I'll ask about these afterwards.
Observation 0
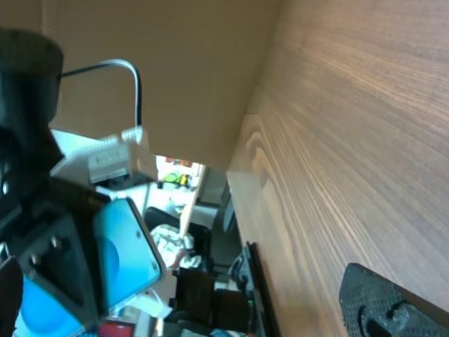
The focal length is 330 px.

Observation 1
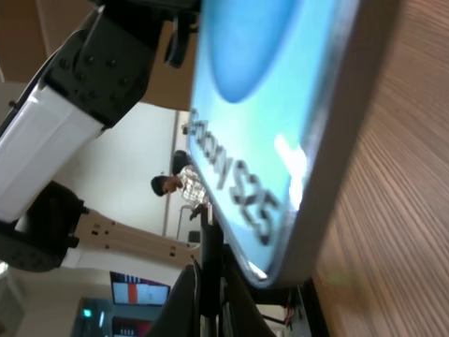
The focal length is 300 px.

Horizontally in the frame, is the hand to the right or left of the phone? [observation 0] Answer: Right.
